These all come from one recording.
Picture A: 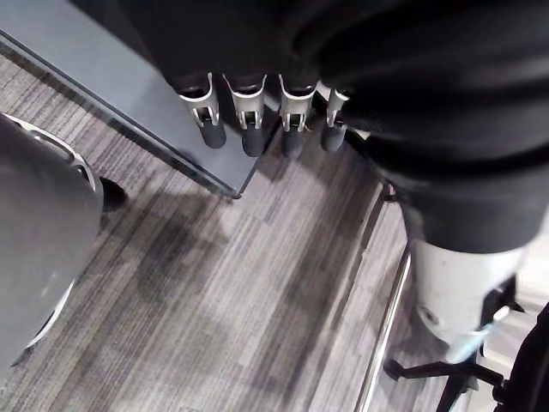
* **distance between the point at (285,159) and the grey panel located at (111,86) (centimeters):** 42
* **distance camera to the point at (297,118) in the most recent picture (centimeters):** 15
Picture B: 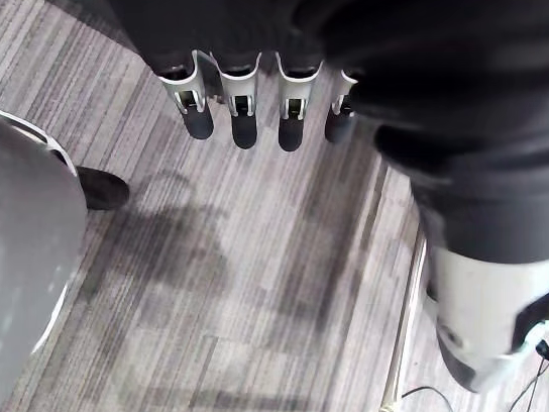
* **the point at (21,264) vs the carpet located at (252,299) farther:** carpet located at (252,299)
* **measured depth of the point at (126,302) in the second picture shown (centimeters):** 55
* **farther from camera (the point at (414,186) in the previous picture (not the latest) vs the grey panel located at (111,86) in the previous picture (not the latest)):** grey panel located at (111,86) in the previous picture (not the latest)
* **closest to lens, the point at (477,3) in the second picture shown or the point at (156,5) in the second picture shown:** point at (477,3) in the second picture shown
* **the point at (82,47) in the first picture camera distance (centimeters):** 40
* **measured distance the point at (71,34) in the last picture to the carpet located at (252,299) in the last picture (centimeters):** 58
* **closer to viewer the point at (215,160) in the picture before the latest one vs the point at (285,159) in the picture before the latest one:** point at (215,160) in the picture before the latest one
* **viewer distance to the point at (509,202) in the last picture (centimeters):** 6
